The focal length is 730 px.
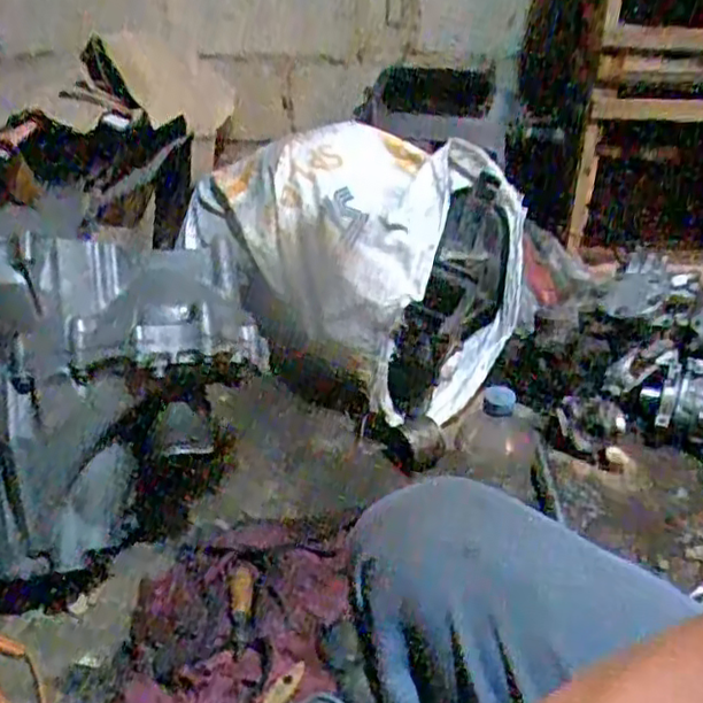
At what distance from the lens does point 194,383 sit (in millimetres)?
836

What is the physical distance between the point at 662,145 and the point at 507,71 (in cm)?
33.1

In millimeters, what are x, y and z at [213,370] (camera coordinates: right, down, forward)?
(-159, 22, 834)

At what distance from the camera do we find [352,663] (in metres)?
0.784

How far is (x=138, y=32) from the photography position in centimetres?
136.8

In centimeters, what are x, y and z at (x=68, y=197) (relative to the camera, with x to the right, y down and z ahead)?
(-46.9, -25.6, 120.4)

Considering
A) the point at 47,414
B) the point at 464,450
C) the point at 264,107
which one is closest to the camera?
the point at 47,414

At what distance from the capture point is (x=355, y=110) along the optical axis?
1371 millimetres

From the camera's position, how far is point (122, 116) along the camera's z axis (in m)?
1.213

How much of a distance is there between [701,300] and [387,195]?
512 millimetres

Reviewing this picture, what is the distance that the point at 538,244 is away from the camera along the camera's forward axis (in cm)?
131.8

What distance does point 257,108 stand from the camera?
1406mm

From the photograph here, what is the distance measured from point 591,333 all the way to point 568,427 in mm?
153

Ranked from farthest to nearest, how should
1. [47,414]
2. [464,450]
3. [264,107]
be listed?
[264,107] > [464,450] > [47,414]

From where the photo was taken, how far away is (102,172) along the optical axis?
122.5cm

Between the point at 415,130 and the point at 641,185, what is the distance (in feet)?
1.413

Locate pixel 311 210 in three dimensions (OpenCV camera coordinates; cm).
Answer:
(-6.2, -22.1, 114.4)

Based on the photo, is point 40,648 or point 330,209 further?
point 330,209

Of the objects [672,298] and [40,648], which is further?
[672,298]

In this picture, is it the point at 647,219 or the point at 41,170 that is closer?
the point at 41,170

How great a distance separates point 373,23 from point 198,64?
0.348 meters

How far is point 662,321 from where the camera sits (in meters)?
1.104

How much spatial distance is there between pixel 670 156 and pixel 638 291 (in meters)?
0.279
